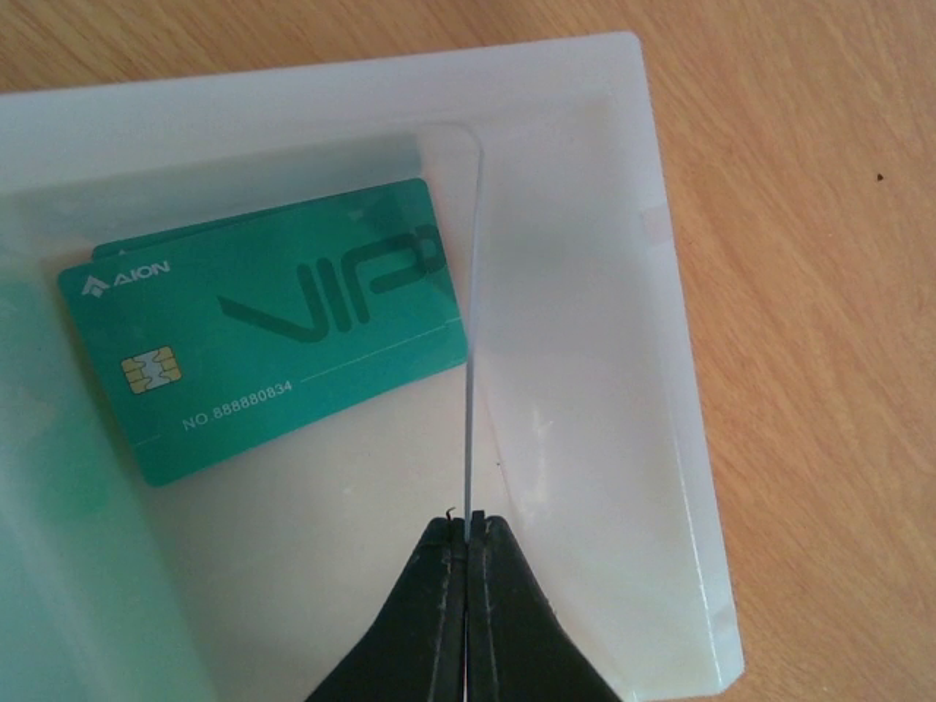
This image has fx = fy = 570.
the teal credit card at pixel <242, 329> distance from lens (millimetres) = 143
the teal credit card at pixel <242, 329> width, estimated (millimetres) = 55
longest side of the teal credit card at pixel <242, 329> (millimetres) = 92
